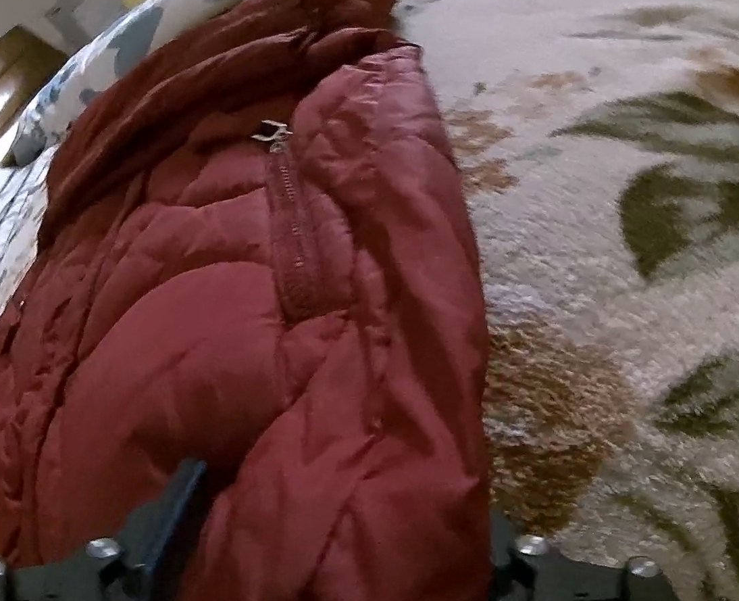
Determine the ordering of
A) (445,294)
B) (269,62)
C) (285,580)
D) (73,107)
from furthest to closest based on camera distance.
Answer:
(73,107), (269,62), (445,294), (285,580)

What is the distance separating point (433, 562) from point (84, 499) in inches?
4.98

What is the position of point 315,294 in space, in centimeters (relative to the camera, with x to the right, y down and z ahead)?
(-1.7, -0.2, 13.2)

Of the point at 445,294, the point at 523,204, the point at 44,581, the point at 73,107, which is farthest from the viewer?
the point at 73,107

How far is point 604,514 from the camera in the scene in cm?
8.4

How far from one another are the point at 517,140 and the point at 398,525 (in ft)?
0.521

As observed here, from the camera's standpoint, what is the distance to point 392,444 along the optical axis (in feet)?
0.298

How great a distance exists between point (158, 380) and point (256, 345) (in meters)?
0.035

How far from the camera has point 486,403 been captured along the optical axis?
115 mm

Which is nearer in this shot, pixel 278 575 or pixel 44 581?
pixel 44 581

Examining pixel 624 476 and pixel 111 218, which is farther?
pixel 111 218

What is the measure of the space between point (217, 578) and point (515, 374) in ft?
0.328

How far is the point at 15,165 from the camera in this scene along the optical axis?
0.895 m

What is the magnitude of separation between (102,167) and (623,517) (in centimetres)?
38.8

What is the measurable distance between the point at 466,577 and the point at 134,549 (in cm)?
7.1

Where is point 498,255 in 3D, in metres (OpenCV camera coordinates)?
(0.045, -0.016, 0.140)

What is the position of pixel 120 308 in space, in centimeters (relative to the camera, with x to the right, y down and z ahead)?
(-11.8, 0.1, 17.3)

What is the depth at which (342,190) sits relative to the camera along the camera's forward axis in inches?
5.94

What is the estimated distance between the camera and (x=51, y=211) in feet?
1.041

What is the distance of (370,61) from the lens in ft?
0.676

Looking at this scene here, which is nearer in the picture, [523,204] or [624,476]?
[624,476]

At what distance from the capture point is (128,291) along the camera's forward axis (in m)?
0.177

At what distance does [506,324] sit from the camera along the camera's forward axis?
0.410 ft
